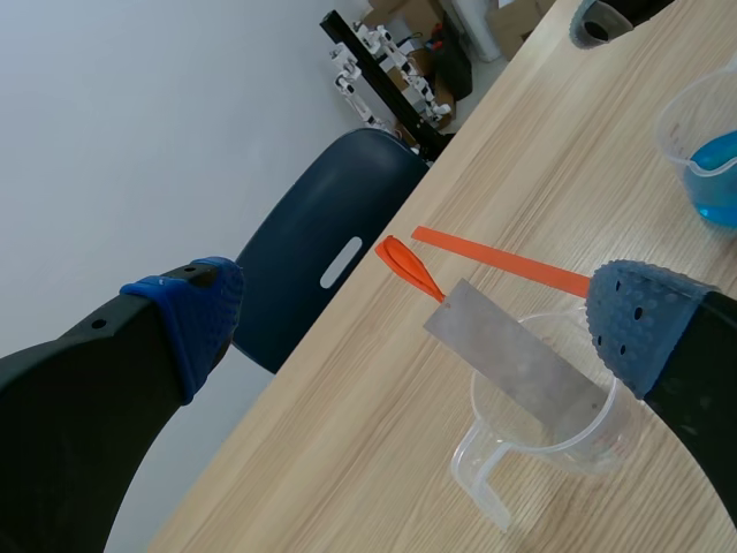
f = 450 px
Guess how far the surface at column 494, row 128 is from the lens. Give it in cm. Close to 61.7 cm.
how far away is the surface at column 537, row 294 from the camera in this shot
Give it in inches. The depth is 16.5 in.
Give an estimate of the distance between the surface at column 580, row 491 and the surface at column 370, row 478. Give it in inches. roughly 7.6 in
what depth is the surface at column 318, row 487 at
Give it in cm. 46.3 cm or so.
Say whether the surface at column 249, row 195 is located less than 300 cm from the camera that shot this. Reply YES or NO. YES
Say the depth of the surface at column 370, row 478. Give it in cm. The surface at column 370, row 478 sits about 42.7 cm away.
